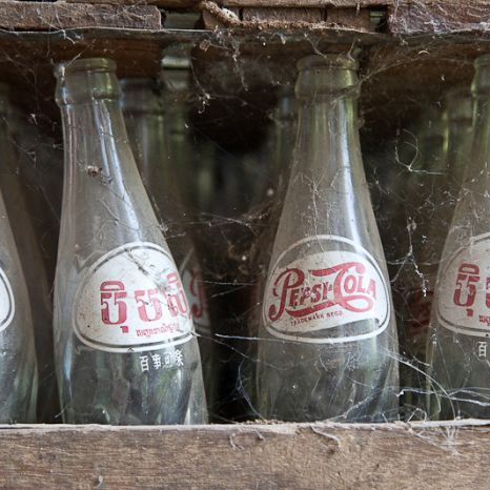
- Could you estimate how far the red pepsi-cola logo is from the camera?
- 45 cm.
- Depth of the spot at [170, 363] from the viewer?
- 44 cm.
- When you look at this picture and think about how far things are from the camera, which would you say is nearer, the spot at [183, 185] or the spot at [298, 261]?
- The spot at [298, 261].
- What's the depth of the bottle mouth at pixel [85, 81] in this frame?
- 46 cm.
